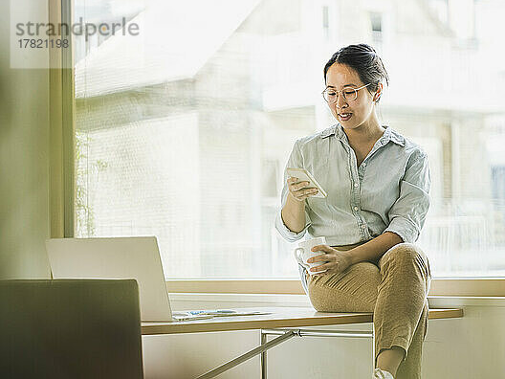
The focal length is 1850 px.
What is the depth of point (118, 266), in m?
4.224
